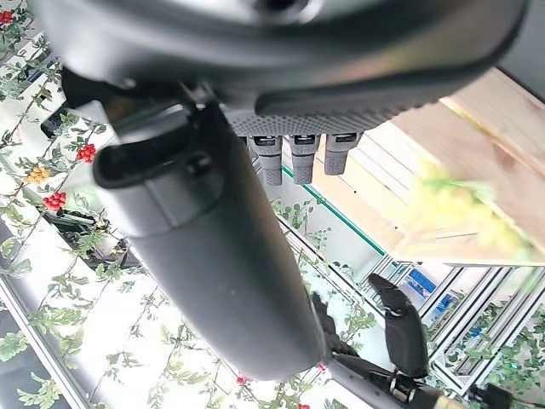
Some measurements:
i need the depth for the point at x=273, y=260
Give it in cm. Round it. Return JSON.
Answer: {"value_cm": 7}
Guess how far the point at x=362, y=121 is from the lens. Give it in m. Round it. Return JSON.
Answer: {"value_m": 0.08}
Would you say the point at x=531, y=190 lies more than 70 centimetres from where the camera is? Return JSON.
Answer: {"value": false}
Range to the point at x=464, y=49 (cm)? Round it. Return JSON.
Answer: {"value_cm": 4}
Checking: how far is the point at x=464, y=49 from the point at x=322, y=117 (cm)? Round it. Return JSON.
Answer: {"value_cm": 4}
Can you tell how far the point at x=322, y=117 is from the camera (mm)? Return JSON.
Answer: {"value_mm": 73}
